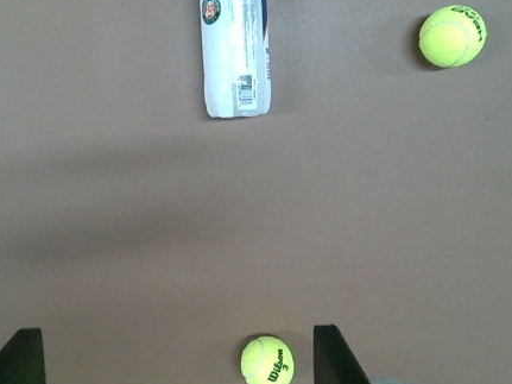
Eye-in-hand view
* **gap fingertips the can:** 377 millimeters
